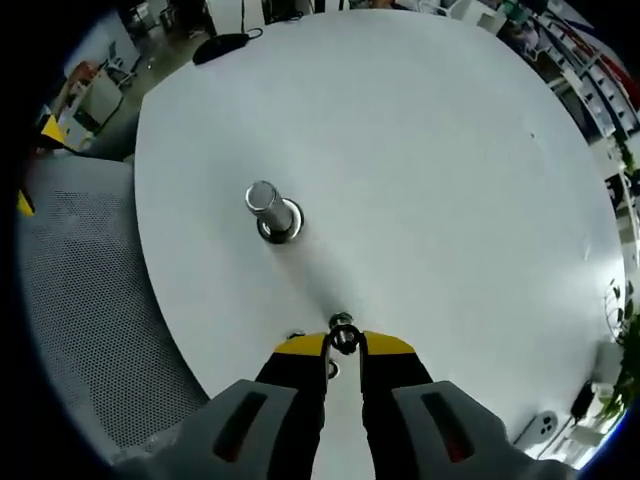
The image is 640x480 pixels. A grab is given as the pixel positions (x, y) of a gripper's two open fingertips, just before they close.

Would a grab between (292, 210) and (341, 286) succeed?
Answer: No

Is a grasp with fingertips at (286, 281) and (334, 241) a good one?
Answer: No

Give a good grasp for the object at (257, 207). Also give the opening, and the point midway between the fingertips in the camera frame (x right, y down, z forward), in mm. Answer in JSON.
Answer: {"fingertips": [[251, 234], [297, 194]], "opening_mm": 41, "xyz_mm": [-41, -18, 136]}

